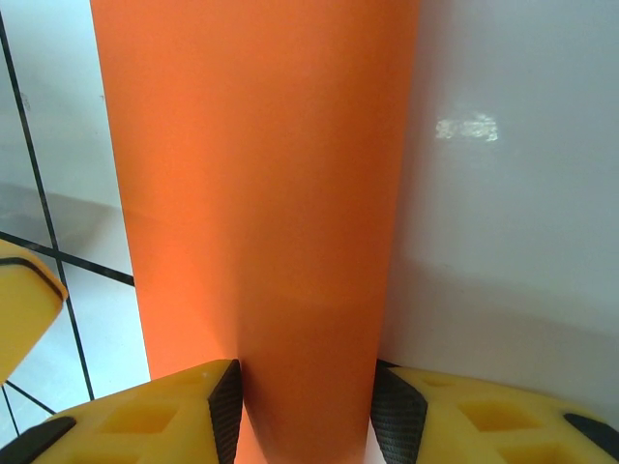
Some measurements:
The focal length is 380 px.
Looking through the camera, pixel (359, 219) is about 6.6 cm away.
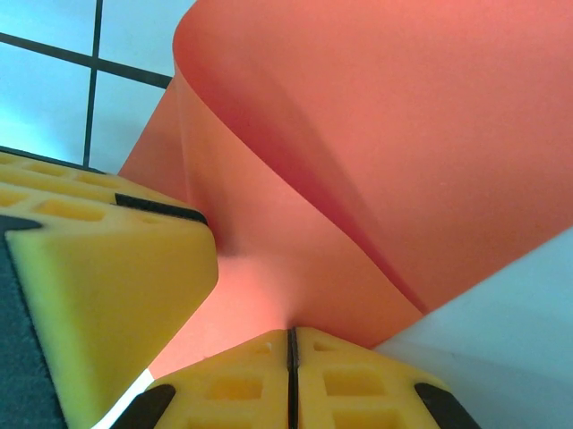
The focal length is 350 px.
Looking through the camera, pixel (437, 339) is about 7.6 cm away.
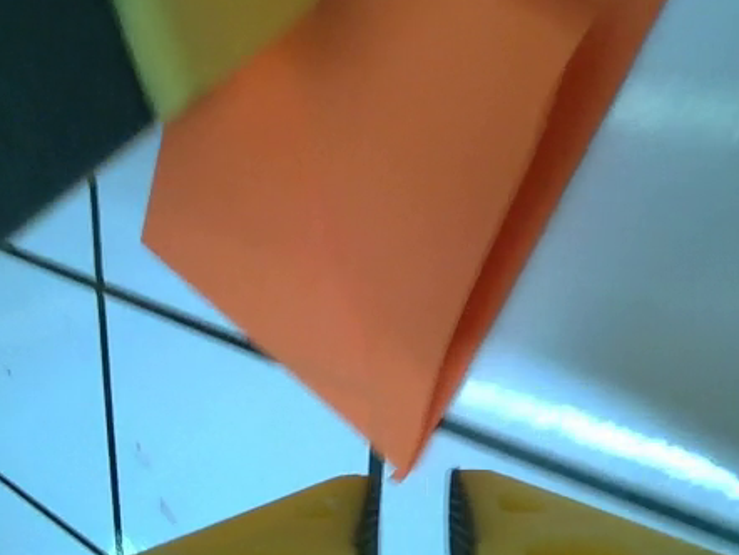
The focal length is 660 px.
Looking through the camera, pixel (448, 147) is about 11.5 cm away.
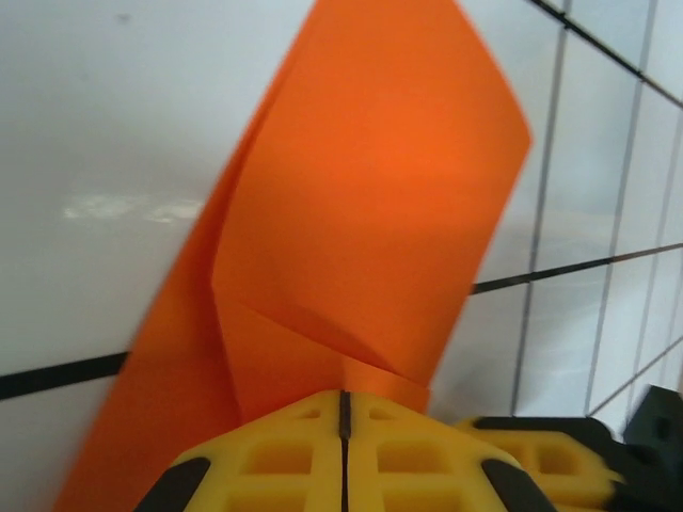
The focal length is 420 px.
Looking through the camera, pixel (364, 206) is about 10.7 cm away.
